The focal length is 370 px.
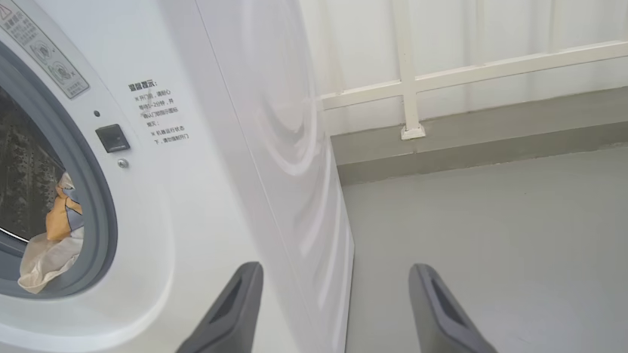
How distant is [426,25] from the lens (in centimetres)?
111.1

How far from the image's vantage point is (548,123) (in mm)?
1039

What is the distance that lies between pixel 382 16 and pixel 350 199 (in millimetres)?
511

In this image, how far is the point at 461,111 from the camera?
1247mm

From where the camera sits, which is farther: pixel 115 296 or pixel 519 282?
pixel 519 282

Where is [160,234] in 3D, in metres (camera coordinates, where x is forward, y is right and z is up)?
(0.344, -0.143, -0.054)

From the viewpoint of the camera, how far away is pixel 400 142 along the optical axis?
1183mm

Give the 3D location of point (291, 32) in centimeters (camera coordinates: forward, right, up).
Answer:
(53.3, -2.9, 18.7)

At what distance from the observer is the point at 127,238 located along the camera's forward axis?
36.5cm

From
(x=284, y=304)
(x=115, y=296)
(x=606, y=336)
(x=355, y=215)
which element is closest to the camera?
(x=284, y=304)

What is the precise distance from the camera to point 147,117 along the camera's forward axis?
0.283 m

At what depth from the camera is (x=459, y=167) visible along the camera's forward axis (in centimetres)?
107.6

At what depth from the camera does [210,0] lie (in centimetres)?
30.6

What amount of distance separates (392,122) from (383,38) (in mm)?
262

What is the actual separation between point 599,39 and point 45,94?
1.285m

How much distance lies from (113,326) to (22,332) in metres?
0.157

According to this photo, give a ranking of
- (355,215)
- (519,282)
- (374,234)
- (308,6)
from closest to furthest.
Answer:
(519,282) → (374,234) → (355,215) → (308,6)

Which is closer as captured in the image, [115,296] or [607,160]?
[115,296]

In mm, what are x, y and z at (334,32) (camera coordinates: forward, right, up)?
(1146, 58, 406)

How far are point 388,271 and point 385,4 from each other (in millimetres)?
746

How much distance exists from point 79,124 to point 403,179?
0.929 meters

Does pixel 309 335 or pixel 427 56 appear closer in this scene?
pixel 309 335

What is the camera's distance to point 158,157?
29.5 centimetres
